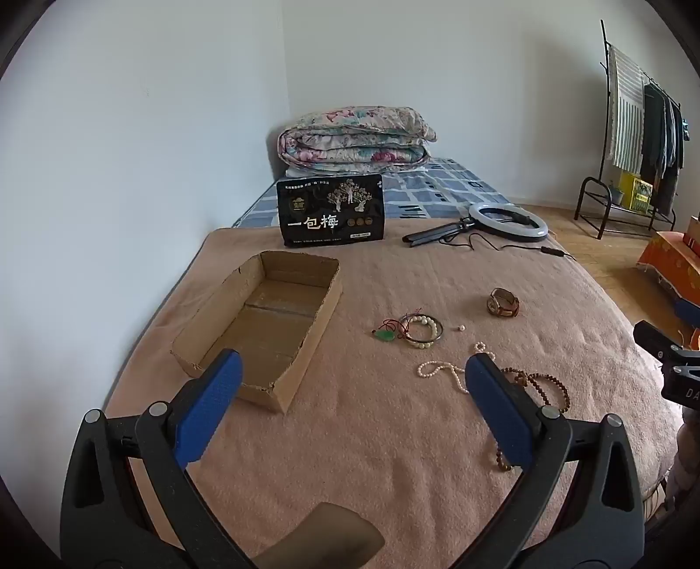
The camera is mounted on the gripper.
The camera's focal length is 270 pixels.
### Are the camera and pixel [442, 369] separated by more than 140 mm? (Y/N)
Y.

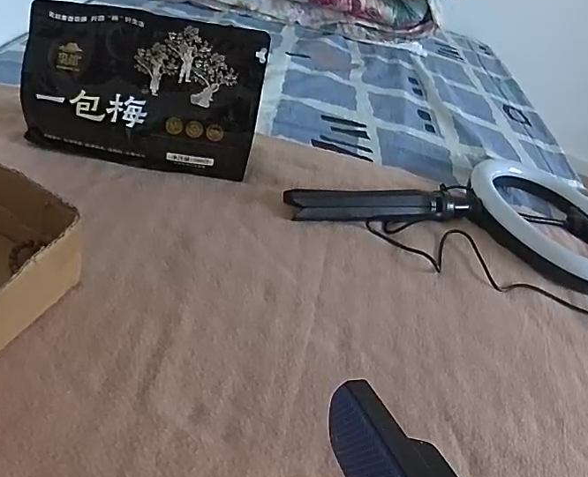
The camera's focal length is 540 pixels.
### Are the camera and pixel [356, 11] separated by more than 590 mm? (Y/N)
Y.

